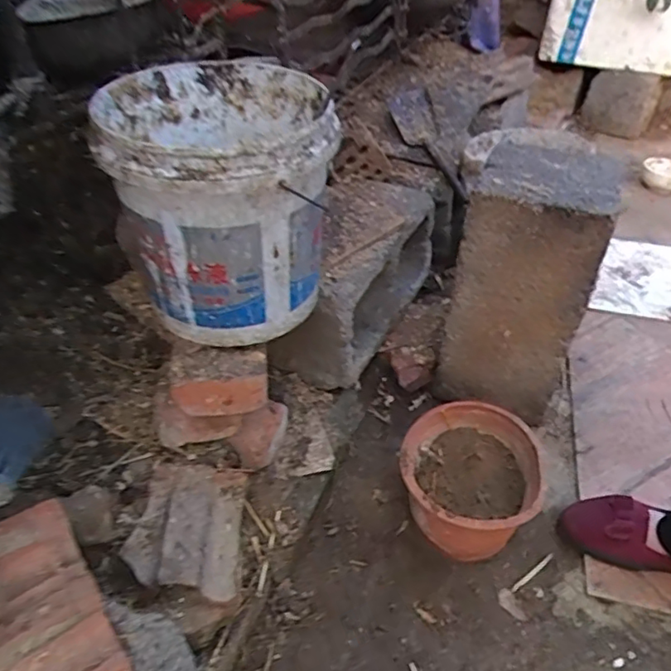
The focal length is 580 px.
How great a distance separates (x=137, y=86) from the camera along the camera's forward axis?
0.666 metres

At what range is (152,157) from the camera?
0.531m

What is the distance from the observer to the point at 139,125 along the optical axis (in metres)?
0.681

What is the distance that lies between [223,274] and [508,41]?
1923 mm

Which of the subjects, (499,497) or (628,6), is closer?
(499,497)

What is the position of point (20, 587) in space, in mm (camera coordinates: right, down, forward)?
(-266, 213, 485)

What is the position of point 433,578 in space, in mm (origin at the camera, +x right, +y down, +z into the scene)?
(129, 318, 754)

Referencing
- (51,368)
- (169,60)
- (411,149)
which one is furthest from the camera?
(411,149)

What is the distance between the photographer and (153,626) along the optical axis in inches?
18.63

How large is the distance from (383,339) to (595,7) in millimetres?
1338

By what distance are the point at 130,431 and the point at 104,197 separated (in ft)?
2.235

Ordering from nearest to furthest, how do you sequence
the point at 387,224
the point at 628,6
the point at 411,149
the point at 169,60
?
the point at 169,60, the point at 387,224, the point at 411,149, the point at 628,6

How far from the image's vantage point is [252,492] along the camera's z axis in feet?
2.473

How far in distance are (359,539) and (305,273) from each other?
371 mm

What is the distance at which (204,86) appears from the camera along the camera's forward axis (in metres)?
0.719

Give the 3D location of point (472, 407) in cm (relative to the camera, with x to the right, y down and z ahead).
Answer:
(18.7, 9.8, 78.7)

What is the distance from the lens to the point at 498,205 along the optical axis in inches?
28.98

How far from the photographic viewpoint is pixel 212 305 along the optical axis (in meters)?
0.661

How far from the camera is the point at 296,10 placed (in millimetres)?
911

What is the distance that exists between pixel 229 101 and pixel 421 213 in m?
0.409

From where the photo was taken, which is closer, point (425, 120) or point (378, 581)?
point (378, 581)

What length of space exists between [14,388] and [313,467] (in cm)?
41.2
